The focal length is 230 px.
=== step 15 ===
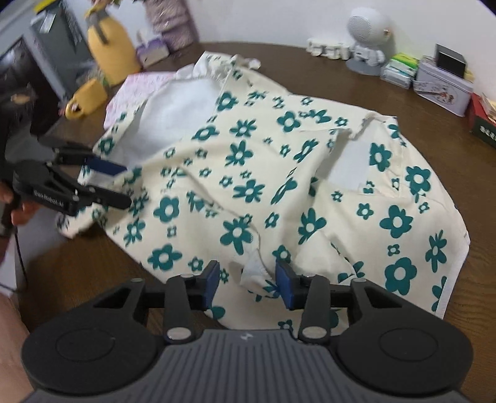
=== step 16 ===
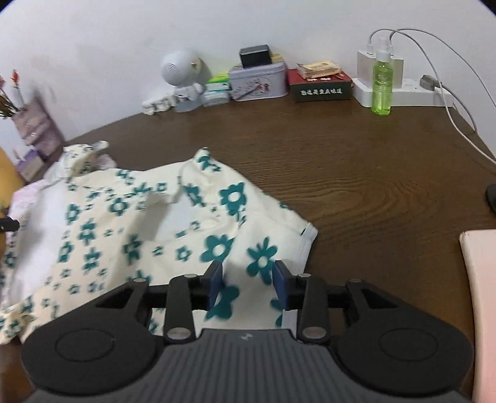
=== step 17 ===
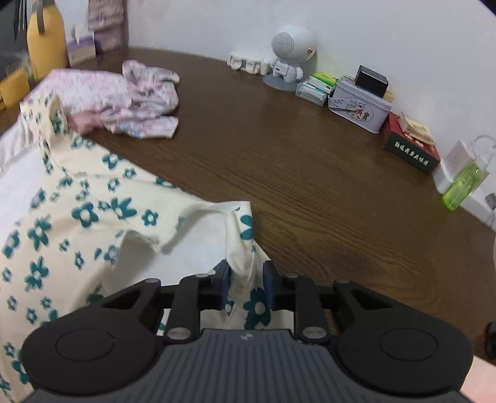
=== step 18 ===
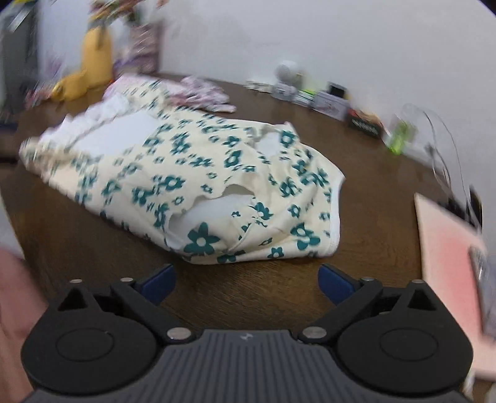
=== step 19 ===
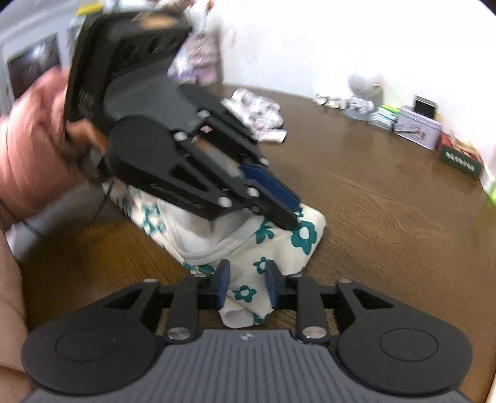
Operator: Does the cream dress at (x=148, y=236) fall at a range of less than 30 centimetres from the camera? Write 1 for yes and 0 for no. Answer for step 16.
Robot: 1
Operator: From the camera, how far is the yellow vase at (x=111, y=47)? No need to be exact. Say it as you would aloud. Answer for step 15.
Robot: Forty-nine centimetres.
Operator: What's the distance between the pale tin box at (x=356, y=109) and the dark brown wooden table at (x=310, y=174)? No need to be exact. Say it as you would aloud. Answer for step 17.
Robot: Nineteen centimetres.
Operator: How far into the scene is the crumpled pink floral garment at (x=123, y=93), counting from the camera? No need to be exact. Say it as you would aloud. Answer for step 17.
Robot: Twenty-six centimetres.
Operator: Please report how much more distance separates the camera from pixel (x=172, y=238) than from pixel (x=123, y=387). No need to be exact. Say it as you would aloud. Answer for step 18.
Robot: Fourteen centimetres.
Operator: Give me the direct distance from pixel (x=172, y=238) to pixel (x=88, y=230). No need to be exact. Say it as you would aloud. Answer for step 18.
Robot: Ten centimetres.
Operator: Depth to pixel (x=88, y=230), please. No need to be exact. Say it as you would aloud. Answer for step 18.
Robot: Nineteen centimetres.
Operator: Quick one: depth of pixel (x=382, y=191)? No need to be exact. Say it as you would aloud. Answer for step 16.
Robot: Twenty-one centimetres.
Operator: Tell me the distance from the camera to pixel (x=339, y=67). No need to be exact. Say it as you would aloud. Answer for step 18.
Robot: Fifty-five centimetres.
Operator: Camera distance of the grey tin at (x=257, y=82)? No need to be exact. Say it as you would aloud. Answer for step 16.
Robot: Thirty-seven centimetres.
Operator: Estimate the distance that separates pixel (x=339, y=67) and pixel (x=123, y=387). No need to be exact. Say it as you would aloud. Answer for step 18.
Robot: Seventy-five centimetres.
